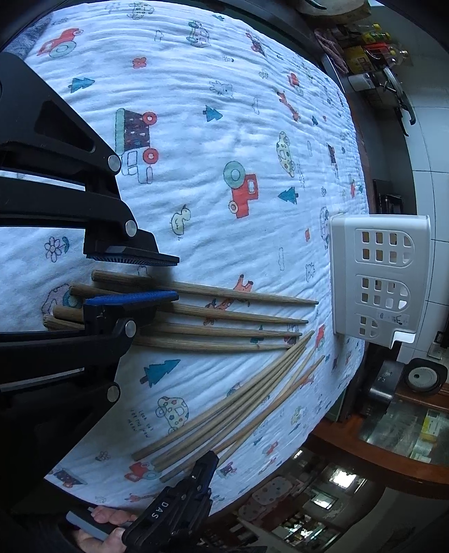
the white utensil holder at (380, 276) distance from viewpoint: 221 millimeters.
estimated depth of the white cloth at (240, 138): 150 millimeters.
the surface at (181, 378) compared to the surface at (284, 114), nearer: The surface at (181, 378).
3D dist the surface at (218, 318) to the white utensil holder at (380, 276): 215 millimeters.
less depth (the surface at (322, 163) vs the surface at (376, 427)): The surface at (322, 163).
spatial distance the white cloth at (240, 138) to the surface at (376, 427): 1408 millimeters.
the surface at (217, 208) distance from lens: 148 millimeters.
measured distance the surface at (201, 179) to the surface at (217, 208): 25 millimeters.
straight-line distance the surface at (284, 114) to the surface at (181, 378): 282 millimeters.
